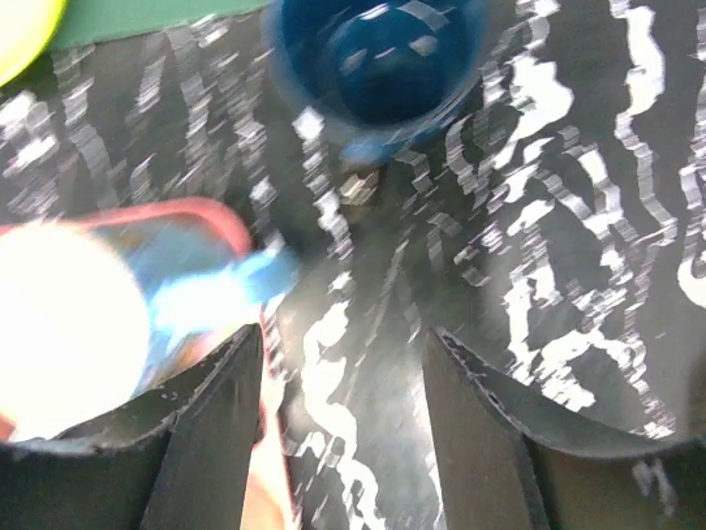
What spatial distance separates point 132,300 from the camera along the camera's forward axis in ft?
0.645

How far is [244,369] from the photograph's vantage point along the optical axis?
12.3 cm

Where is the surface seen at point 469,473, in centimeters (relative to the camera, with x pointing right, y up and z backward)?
(2.1, -3.8, -9.4)

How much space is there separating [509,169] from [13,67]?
0.958 feet

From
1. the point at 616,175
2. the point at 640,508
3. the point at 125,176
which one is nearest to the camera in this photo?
the point at 640,508

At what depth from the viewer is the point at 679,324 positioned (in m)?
0.276

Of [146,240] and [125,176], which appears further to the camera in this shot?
[125,176]

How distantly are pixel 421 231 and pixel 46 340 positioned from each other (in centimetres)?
19.1

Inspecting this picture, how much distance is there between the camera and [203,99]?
0.300m

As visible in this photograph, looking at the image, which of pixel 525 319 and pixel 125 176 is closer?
pixel 525 319

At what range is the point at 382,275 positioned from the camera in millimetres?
297

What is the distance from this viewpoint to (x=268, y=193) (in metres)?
0.301

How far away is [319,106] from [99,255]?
0.363ft

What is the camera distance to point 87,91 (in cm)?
31.1

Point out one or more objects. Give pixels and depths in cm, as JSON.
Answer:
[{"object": "upright dark blue mug", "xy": [375, 43], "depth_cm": 27.3}]

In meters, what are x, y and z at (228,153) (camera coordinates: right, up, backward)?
(-0.074, 0.066, -0.302)

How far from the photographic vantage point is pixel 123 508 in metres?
0.058

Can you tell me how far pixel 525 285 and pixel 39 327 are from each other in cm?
23.8
